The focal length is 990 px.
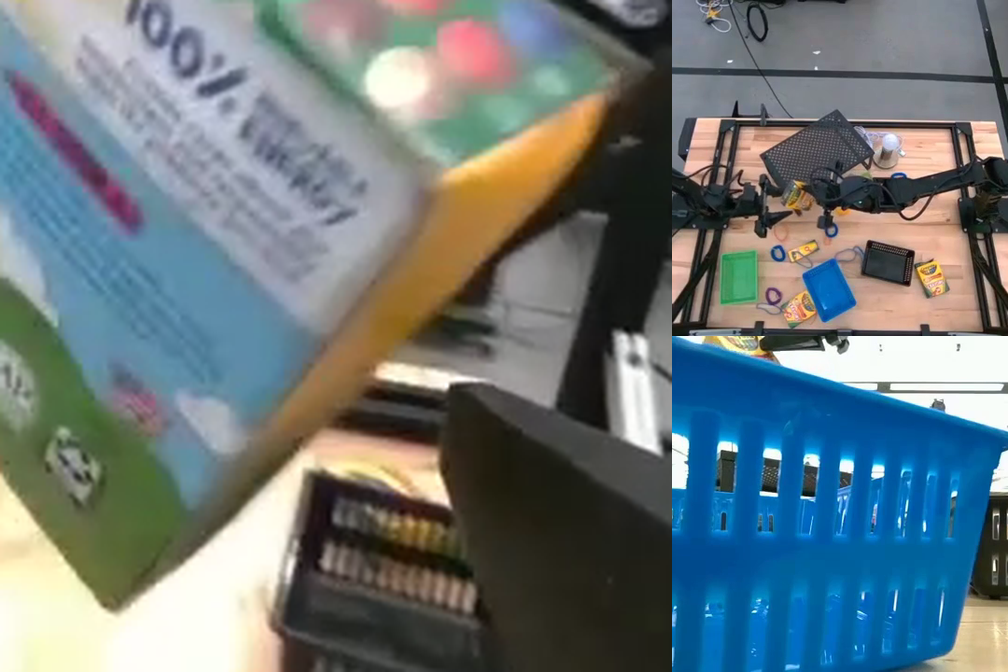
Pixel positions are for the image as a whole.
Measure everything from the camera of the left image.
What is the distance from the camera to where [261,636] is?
0.467m

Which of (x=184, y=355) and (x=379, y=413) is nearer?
(x=184, y=355)

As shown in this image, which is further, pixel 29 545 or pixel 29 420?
pixel 29 545

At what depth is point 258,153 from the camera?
8.7 centimetres

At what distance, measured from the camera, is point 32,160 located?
0.104m

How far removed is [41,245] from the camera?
0.108 meters

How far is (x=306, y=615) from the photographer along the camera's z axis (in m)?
0.495

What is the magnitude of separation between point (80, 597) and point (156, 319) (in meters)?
0.386

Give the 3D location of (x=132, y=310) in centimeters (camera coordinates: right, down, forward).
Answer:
(-2.1, -0.3, 10.3)

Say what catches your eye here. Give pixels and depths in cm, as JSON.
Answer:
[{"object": "box", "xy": [221, 117], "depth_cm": 8.8}]

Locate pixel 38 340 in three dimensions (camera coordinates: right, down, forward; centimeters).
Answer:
(-3.6, 0.1, 11.5)

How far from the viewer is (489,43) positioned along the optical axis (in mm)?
85

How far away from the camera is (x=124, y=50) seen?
91 mm

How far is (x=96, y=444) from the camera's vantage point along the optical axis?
0.116 meters

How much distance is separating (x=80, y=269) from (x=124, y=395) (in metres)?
0.015

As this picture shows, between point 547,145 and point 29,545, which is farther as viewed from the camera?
point 29,545

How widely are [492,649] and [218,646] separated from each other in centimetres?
13.2
